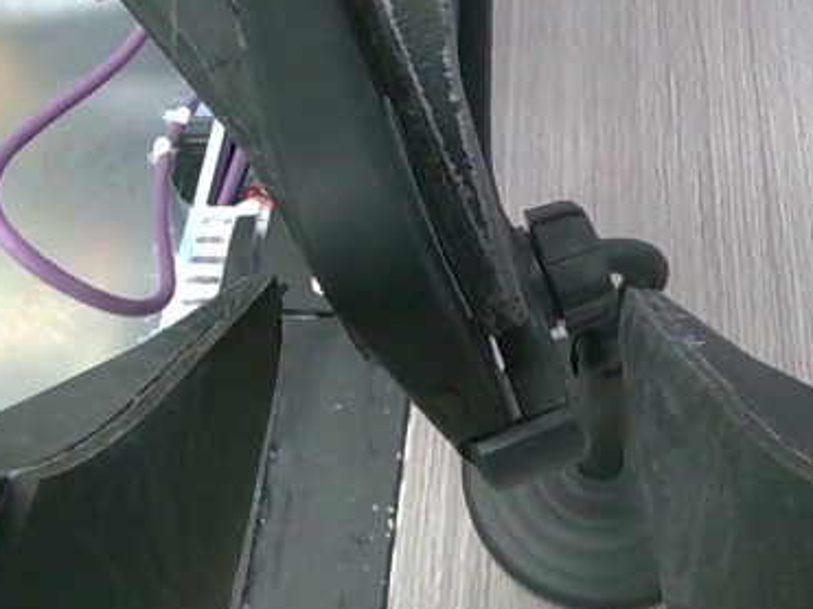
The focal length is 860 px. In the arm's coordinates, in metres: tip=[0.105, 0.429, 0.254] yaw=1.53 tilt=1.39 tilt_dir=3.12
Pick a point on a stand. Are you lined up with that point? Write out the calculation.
Stand: at (577, 542)
Spot straight below the gripper: (447, 306)
Gap right in the image ~ 0.021 m
Gap up in the image ~ -0.007 m
Image right, in the arm's axes = (cos(yaw), sin(yaw)) = (cos(1.53), sin(1.53)) = (0.041, 0.999)
Image up, in the arm's axes = (-sin(yaw), cos(yaw)) = (-0.999, 0.041)
Move = gap right * image right + gap up * image up = 0.021 * (0.041, 0.999) + (-0.007) * (-0.999, 0.041) = (0.008, 0.021) m
New position = tip + move = (0.105, 0.429) + (0.008, 0.021) = (0.113, 0.450) m
Distance to move = sqrt(0.008**2 + 0.021**2) = 0.022 m
Lined up (within 0.02 m)? 0.022 >= 0.02, so no
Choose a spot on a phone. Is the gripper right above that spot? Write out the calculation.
Phone: at (318, 147)
Spot straight below the gripper: (447, 306)
Gap right in the image ~ -0.007 m
Gap up in the image ~ -0.004 m
Image right, in the arm's axes = (cos(yaw), sin(yaw)) = (cos(1.53), sin(1.53)) = (0.041, 0.999)
Image up, in the arm's axes = (-sin(yaw), cos(yaw)) = (-0.999, 0.041)
Move = gap right * image right + gap up * image up = -0.007 * (0.041, 0.999) + (-0.004) * (-0.999, 0.041) = (0.004, -0.007) m
New position = tip + move = (0.105, 0.429) + (0.004, -0.007) = (0.109, 0.422) m
Distance to move = sqrt(0.004**2 + (-0.007)**2) = 0.008 m
Lined up (within 0.02 m)? 0.008 < 0.02, so yes
